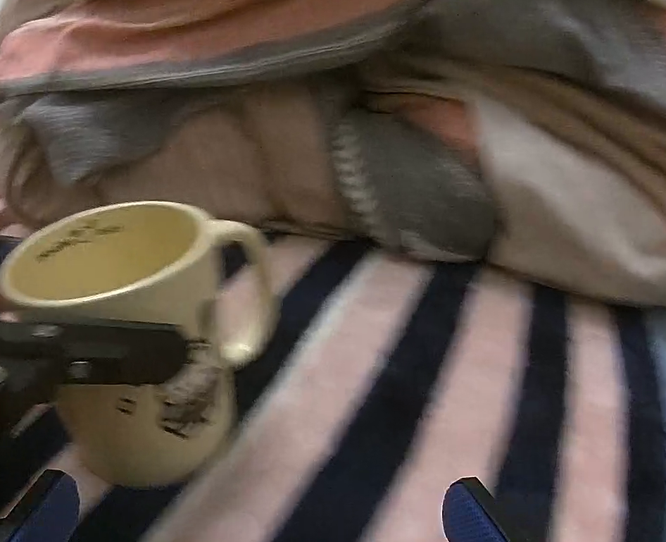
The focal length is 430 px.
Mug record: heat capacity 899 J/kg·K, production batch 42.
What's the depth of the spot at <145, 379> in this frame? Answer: roughly 12.0 centimetres
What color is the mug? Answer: Pale yellow
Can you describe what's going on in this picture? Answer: A mug with dark printed markings sits on or just above a striped cloth, with a dark gripper part in front of it and a heap of crumpled fabric behind.
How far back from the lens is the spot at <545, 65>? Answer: roughly 21.3 centimetres
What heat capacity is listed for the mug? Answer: The mug's listed heat capacity is 899 J/kg·K.
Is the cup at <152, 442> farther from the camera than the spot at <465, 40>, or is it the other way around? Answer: the spot at <465, 40>
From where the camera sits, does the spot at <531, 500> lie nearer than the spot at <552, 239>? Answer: yes
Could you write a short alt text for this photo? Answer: A mug on striped fabric beside a pile of rumpled cloth.
